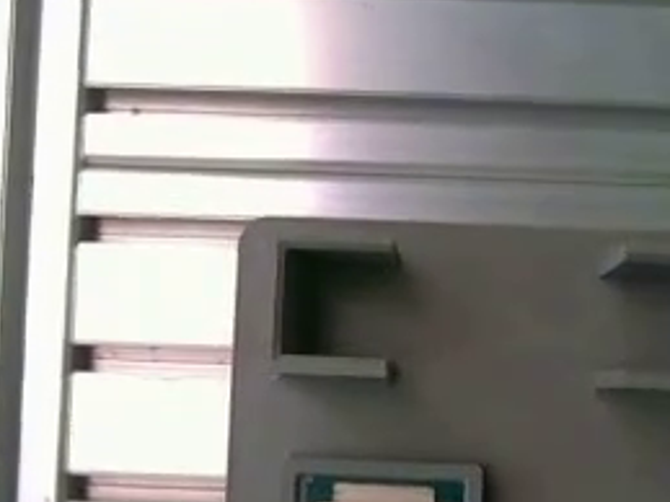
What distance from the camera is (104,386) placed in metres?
0.32

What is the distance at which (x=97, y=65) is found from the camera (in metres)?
0.33

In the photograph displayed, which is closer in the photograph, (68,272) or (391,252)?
(391,252)

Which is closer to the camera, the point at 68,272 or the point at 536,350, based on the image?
the point at 536,350

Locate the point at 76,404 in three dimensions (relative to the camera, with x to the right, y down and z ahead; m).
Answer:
(-0.079, 0.048, 0.318)

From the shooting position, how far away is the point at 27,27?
1.098 ft

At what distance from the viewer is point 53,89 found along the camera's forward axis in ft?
1.08

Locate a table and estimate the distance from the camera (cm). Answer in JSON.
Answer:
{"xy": [616, 58], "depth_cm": 31.8}

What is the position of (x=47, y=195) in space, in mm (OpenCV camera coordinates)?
(-88, -17, 326)

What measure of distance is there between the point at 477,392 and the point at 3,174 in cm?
16.0

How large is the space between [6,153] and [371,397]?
13.6cm

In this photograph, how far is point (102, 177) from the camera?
327 mm

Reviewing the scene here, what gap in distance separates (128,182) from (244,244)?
0.140 feet

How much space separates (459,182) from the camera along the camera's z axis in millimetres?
318

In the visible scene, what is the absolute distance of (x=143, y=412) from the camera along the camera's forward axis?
316mm

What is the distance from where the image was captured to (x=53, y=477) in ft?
1.03

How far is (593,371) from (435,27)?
0.12 metres

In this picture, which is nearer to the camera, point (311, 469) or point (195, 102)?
point (311, 469)
